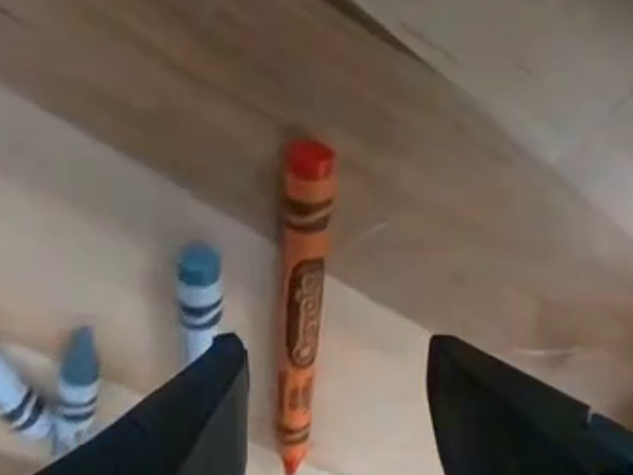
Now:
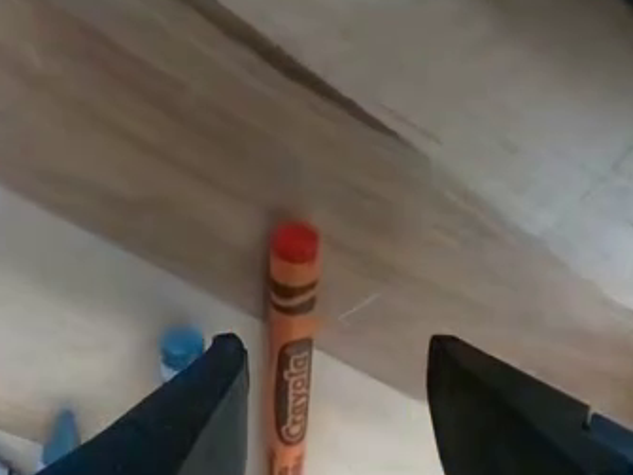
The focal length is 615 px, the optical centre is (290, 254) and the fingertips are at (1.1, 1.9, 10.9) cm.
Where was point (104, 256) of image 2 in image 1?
[122, 171]
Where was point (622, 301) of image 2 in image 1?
out of view
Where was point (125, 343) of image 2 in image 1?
[142, 260]
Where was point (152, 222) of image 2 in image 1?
[168, 136]
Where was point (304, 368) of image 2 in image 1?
[316, 289]
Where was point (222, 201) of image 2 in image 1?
[238, 116]
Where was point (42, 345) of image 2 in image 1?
[62, 261]
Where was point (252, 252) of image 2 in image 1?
[267, 169]
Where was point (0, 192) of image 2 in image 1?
[22, 102]
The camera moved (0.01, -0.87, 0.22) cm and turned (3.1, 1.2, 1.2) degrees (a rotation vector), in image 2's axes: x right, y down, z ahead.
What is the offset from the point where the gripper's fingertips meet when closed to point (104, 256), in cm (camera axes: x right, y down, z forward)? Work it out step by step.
In image 1: (122, 171)
Lens distortion: small
With the camera's turn undone = (122, 171) rotated by (-3.1, -1.2, -1.2) degrees = (108, 208)
Shift in y = 208 - 256 = -48 px
Pixels from centre = 208 - 254 = -46 px
Depth = (focal length * move down - pixels from centre * move ahead) / shift = (615 * (-0.87) - (-46) * 0.22) / (-48) = (-535.05 - (-10.12)) / (-48) = -524.93 / (-48) = 10.9 cm
Right of the camera = (x - centre x) * depth / focal length = (104 - 290) * 10.9 / 615 = -3.3 cm
Down from the camera = (y - centre y) * depth / focal length = (256 - 254) * 10.9 / 615 = 0.0 cm
From the fingertips = (right, down, depth) - fingertips = (-3.3, 0.0, 10.9) - (1.1, 1.9, 10.9) = (-4.4, -1.9, 0.0) cm
Would closing now pinch that exact spot? maybe
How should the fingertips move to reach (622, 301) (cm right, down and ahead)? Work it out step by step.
In image 1: out of view, so can't triangulate
Depth ≈ 13.0 cm
Right of the camera = (x - centre x) * depth / focal length = (622 - 290) * 13.0 / 615 = 7.0 cm
Down from the camera = (y - centre y) * depth / focal length = (301 - 254) * 13.0 / 615 = 1.0 cm
From the fingertips = (right, down, depth) - fingertips = (7.0, 1.0, 13.0) - (1.1, 1.9, 10.9) = (5.9, -0.9, 2.1) cm
Would closing now pinch that exact spot? no
